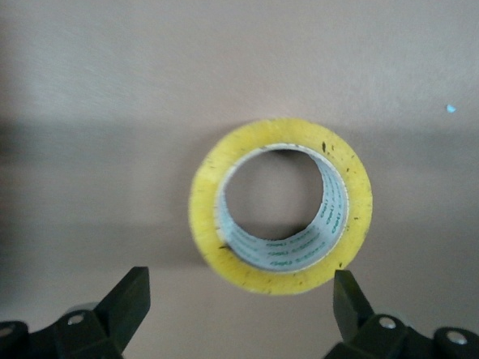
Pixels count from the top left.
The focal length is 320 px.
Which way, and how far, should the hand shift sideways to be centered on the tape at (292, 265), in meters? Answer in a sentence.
The left/right gap between the gripper fingers and the tape at (292, 265) measures 0.030 m right.
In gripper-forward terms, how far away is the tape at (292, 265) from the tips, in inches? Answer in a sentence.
The forward offset of the tape at (292, 265) from the gripper's fingertips along the gripper's axis is 1.4 in.
